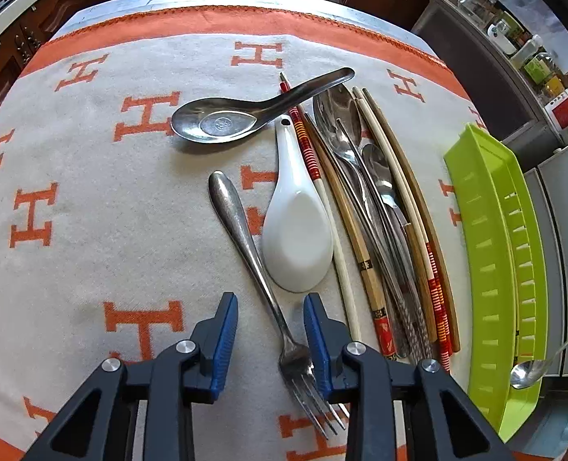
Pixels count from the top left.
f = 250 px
### Depth to the spot at (x=180, y=82), please. In millimeters, please.
159 mm

### From this vantage point, how far off is the spot at (x=334, y=384)? In millimeters, please.
66 mm

### In this picture, how far from the camera is the spot at (x=401, y=317)? In millimeters, please.
141 mm

